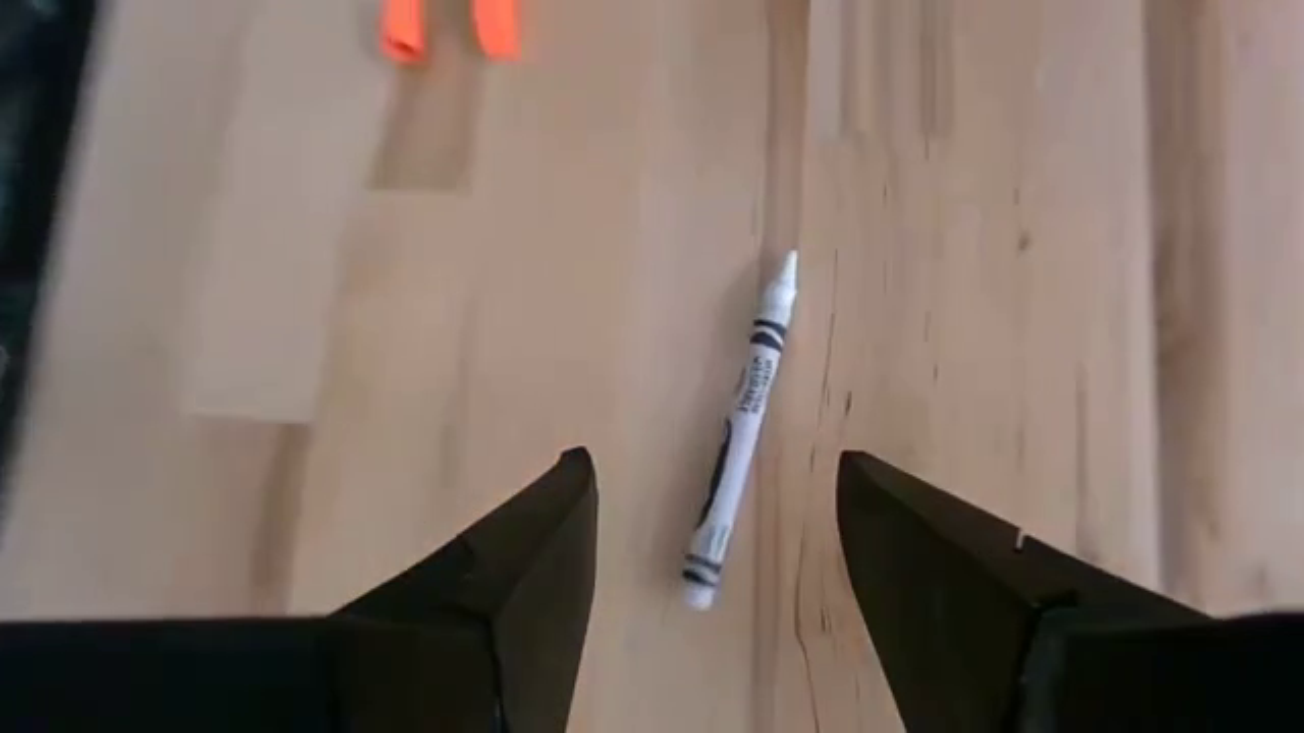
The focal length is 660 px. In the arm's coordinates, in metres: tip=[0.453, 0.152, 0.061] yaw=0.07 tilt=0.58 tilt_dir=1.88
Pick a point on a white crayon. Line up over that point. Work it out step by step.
White crayon: at (742, 426)
Going straight down, the gripper lands at: (741, 485)
Gap right in the image: about 0.000 m
Gap up in the image: about 0.014 m
Image right, in the arm's axes = (cos(yaw), sin(yaw)) = (cos(0.07), sin(0.07)) = (0.998, 0.070)
Image up, in the arm's axes = (-sin(yaw), cos(yaw)) = (-0.070, 0.998)
Move = gap right * image right + gap up * image up = 0.000 * (0.998, 0.070) + 0.014 * (-0.070, 0.998) = (-0.001, 0.014) m
Target = tip + move = (0.453, 0.152) + (-0.001, 0.014) = (0.452, 0.166) m
Length of the move = sqrt((-0.001)^2 + 0.014^2) = 0.014 m
Lined up to begin with (within 0.02 m)? 0.014 < 0.02, so yes
